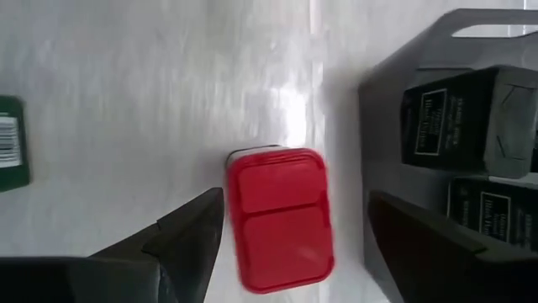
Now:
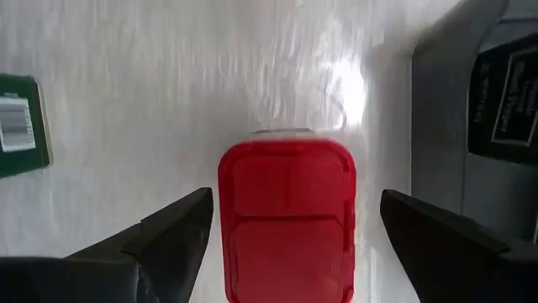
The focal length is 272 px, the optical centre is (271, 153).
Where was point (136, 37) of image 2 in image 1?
[130, 66]
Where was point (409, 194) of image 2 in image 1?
[361, 198]
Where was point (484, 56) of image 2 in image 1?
[407, 93]
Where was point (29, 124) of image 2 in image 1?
[15, 142]
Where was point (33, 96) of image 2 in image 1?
[20, 117]
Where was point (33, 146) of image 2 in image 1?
[18, 163]
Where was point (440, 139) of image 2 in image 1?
[382, 152]
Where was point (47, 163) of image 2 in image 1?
[28, 182]
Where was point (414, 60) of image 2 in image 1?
[360, 95]
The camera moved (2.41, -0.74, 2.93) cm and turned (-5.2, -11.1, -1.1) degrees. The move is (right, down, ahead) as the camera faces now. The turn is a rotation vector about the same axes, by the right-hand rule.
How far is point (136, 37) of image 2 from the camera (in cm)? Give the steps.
Match in image 1: (130, 66)
Lens distortion: small
With the camera's turn undone = (130, 66) rotated by (5.2, 11.1, 1.1) degrees = (190, 44)
Shift in x = 190 - 136 = 54 px
Pixels from centre = 190 - 271 = -81 px
Depth = (focal length * move right - pixels from centre * move ahead) / shift = (272 * 2.41 - (-81) * 2.93) / 54 = (655.52 - (-237.33)) / 54 = 892.85 / 54 = 16.5 cm
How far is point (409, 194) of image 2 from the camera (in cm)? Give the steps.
Match in image 1: (361, 198)
Lens distortion: small
With the camera's turn undone = (361, 198) rotated by (5.2, 11.1, 1.1) degrees = (422, 178)
Shift in y = 178 - 194 = -16 px
Pixels from centre = 178 - 153 = 25 px
Depth = (focal length * move down - pixels from centre * move ahead) / shift = (272 * (-0.74) - 25 * 2.93) / (-16) = (-201.28 - 73.25) / (-16) = -274.53 / (-16) = 17.2 cm
